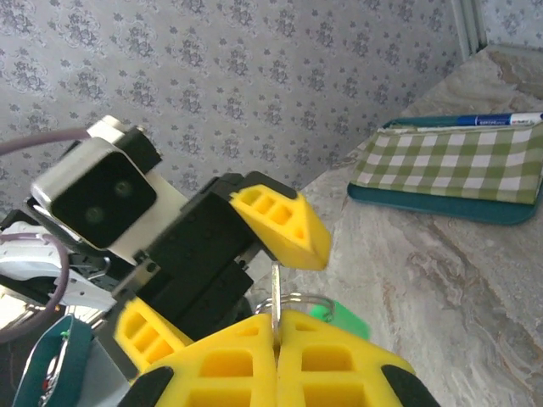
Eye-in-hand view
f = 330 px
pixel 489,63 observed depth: 26.8 inches.
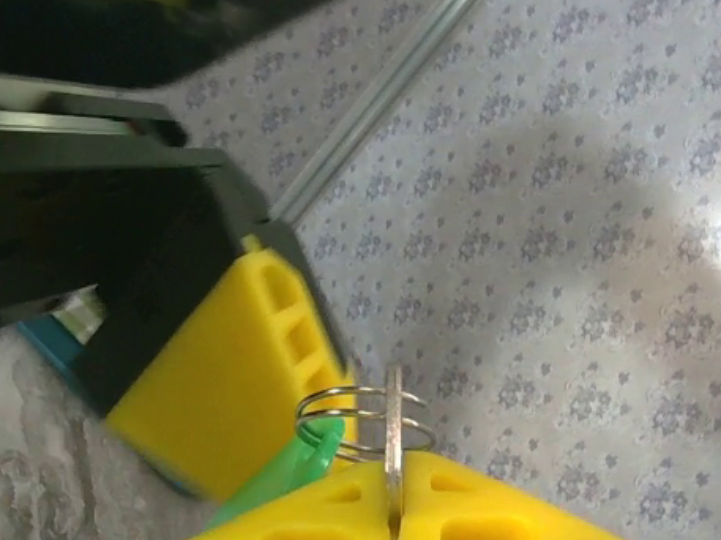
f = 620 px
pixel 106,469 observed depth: 20.4 inches.
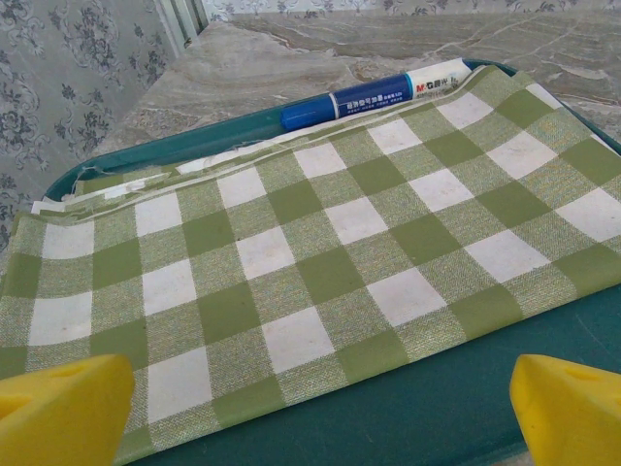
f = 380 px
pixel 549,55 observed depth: 11.2 inches.
